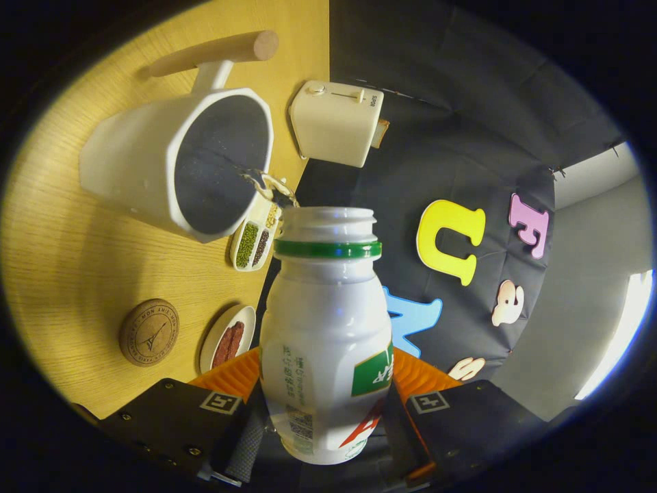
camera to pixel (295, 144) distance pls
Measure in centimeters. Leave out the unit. 53.9
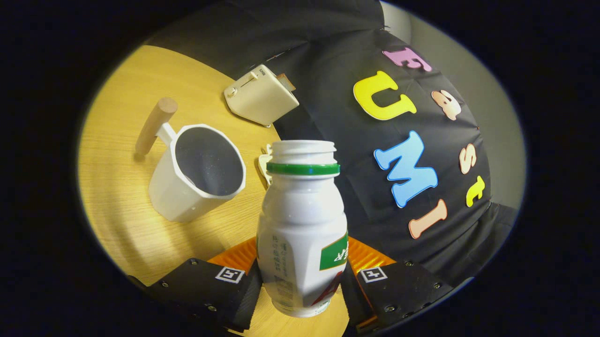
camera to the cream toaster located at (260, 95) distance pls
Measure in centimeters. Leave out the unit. 41.3
